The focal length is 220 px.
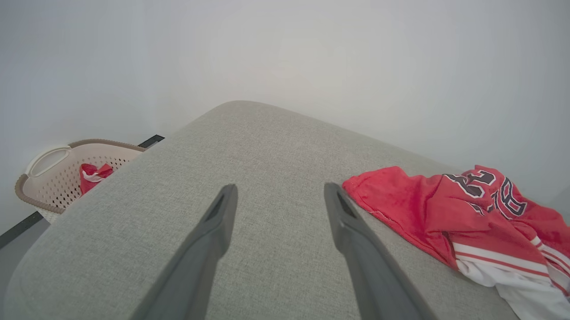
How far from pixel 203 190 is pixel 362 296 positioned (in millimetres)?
240

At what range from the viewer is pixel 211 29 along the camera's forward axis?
595mm

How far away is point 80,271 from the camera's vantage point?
0.188 m

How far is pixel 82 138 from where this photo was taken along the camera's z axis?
59.4 centimetres

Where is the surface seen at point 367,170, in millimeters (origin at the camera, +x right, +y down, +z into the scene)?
(137, 28, 355)

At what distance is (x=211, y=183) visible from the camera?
0.916 feet

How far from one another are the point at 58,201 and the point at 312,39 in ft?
2.590

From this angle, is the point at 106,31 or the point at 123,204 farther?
the point at 106,31

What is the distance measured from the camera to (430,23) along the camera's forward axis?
47.0cm

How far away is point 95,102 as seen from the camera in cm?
59.6

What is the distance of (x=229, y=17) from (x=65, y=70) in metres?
0.414

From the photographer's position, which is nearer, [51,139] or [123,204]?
[123,204]

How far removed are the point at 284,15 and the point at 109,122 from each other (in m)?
0.617

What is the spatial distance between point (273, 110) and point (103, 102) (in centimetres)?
52.4

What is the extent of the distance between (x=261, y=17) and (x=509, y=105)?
66.6 centimetres

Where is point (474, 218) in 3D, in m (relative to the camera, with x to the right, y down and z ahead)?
(0.211, 0.072, 0.232)

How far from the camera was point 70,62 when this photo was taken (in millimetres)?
497

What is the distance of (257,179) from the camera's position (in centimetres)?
29.7

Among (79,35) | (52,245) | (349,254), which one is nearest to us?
(349,254)

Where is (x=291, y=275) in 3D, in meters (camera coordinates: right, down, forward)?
(0.008, 0.119, 0.210)

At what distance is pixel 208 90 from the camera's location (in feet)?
2.339

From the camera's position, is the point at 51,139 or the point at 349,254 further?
the point at 51,139

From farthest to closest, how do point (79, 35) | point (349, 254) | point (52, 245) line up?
point (79, 35) > point (52, 245) > point (349, 254)
